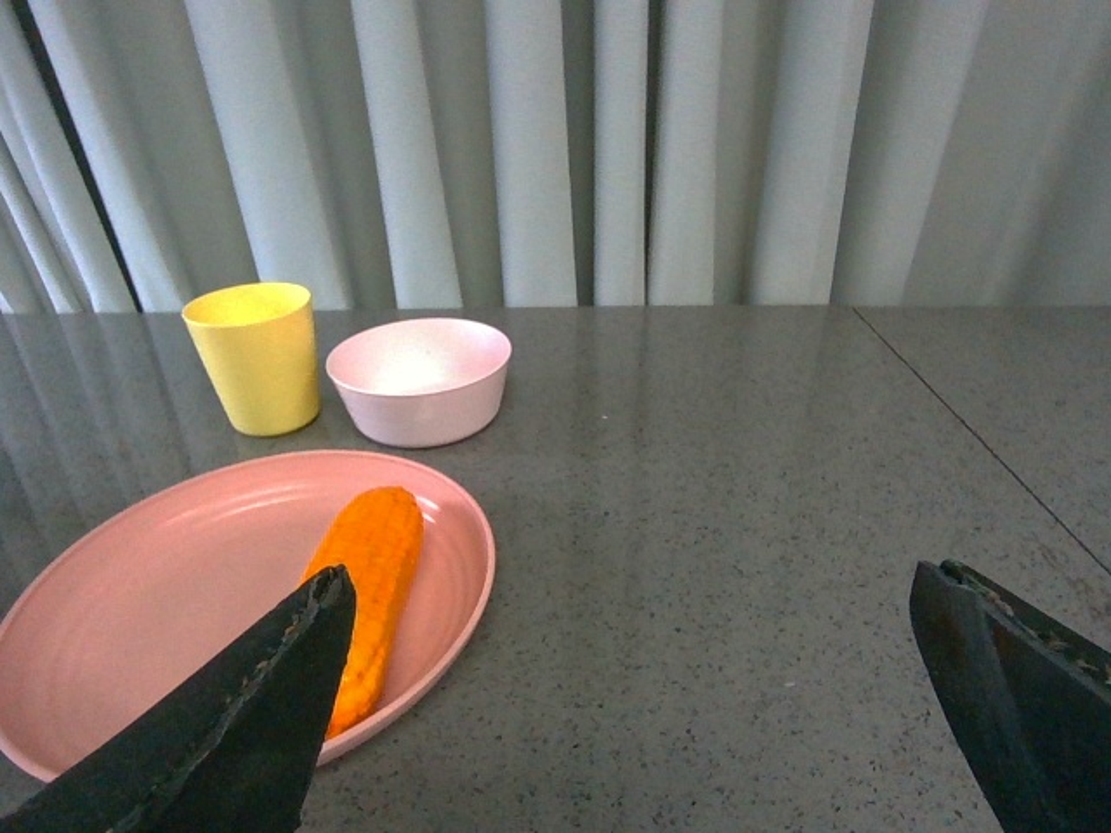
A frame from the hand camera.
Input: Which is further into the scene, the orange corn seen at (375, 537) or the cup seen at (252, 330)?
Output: Looks like the cup.
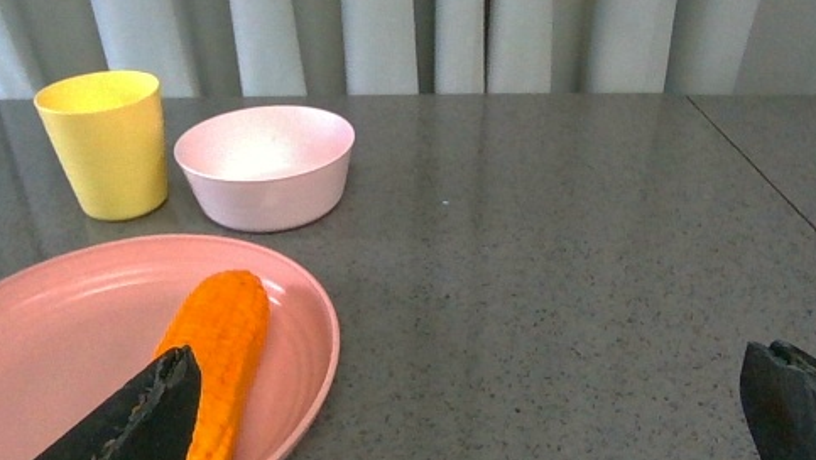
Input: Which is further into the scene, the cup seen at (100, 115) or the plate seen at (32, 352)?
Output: Looks like the cup.
